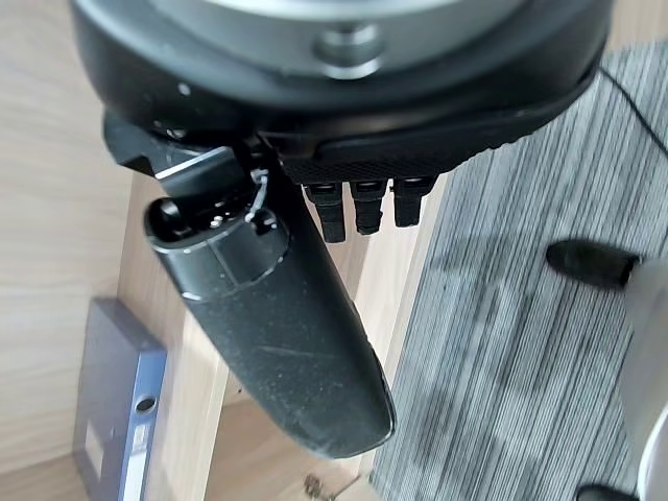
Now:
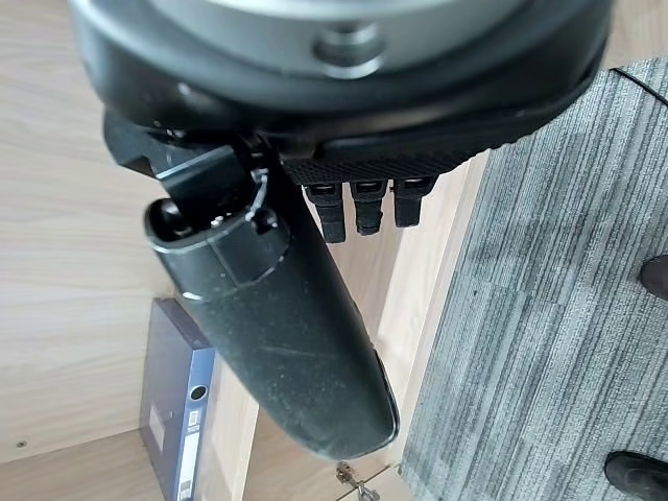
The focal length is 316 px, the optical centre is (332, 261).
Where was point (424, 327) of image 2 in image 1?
[395, 324]
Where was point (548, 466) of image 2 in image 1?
[521, 461]
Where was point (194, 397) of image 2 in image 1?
[140, 409]
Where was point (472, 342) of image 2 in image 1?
[442, 338]
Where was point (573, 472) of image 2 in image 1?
[546, 466]
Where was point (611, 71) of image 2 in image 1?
hidden
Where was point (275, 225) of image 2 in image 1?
on the gripper
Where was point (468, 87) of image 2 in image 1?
on the gripper
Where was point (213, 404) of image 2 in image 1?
[163, 417]
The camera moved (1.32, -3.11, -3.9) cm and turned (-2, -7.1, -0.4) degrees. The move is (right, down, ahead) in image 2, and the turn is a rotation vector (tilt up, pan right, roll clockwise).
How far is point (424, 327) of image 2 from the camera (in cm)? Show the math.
In image 1: (395, 324)
Lens distortion: small
With the camera's turn undone = (395, 324) rotated by (2, 7.1, 0.4) degrees = (436, 315)
Disparity in x = 436 − 424 = 12 px
Pixels from centre = 436 − 332 = 104 px
Depth = (focal length × move right − pixels from centre × move ahead) ÷ disparity = (316 × 1.32 − 104 × (-3.9)) ÷ 12 = (417.12 − (-405.6)) ÷ 12 = 822.72 ÷ 12 = 68.6 cm
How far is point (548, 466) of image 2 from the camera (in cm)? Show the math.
In image 1: (521, 461)
Lens distortion: small
With the camera's turn undone = (521, 461) rotated by (2, 7.1, 0.4) degrees = (572, 464)
Disparity in x = 572 − 548 = 24 px
Pixels from centre = 572 − 332 = 240 px
Depth = (focal length × move right − pixels from centre × move ahead) ÷ disparity = (316 × 1.32 − 240 × (-3.9)) ÷ 24 = (417.12 − (-936)) ÷ 24 = 1353.12 ÷ 24 = 56.4 cm
